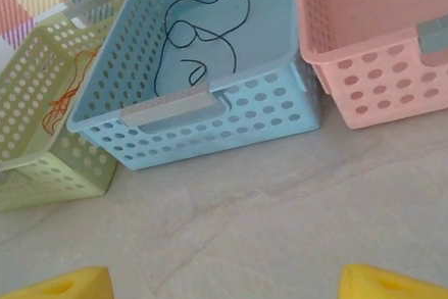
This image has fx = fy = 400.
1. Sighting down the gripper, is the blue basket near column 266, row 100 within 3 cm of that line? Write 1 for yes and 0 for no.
0
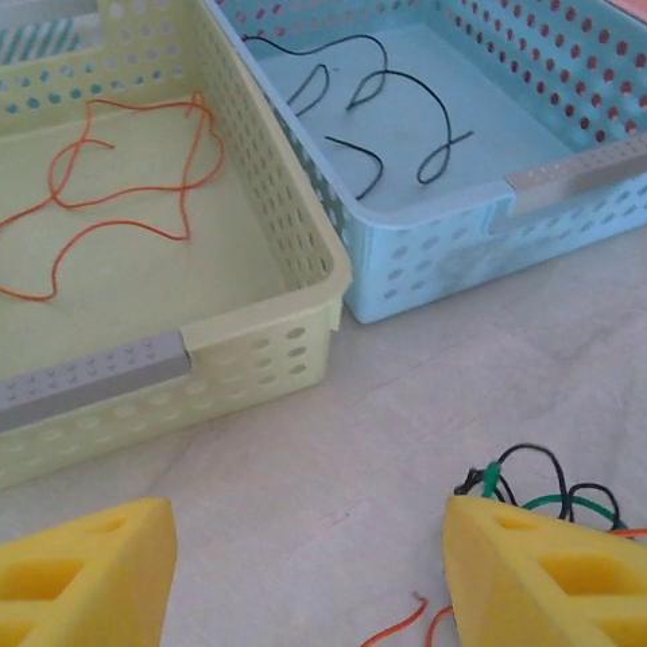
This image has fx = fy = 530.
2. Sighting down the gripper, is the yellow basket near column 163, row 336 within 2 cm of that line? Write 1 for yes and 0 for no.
0
